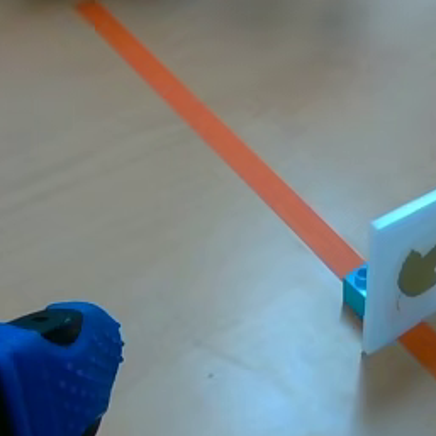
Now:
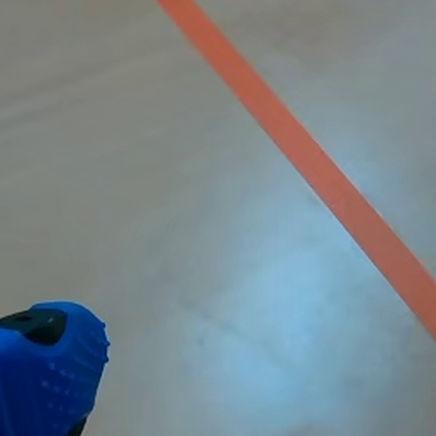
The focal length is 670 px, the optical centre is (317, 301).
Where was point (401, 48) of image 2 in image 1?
[367, 109]
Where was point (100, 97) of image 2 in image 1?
[108, 172]
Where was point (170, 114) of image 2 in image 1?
[170, 182]
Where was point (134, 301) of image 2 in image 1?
[150, 344]
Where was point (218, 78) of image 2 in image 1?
[209, 148]
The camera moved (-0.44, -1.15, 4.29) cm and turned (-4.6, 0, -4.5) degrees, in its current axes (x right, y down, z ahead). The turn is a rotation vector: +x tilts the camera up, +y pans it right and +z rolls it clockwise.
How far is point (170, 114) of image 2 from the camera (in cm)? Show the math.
Same point in image 1: (170, 182)
Lens distortion: small
Corrected for the turn = (170, 182) rotated by (4.6, 0, 4.5) degrees = (179, 114)
Parallax in x = 179 - 170 = 9 px, too small to triangulate
Depth: about 34.5 cm
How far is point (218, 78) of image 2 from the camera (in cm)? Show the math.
Same point in image 1: (209, 148)
Lens distortion: small
Corrected for the turn = (209, 148) rotated by (4.6, 0, 4.5) degrees = (221, 82)
Parallax in y = 82 - 78 = 4 px, too small to triangulate
Depth: about 35.9 cm
